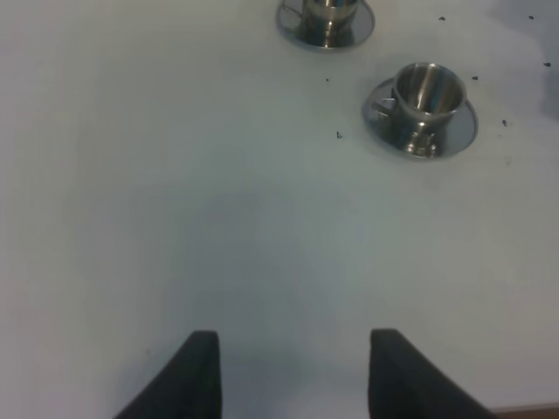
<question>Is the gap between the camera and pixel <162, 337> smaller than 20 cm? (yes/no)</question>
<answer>no</answer>
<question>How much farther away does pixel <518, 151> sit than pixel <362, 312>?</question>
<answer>about 8.4 cm</answer>
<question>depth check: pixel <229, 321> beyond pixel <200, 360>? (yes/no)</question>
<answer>yes</answer>
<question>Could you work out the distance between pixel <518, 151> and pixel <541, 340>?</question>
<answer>about 16.4 cm</answer>
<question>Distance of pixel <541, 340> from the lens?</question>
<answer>about 35.9 cm</answer>
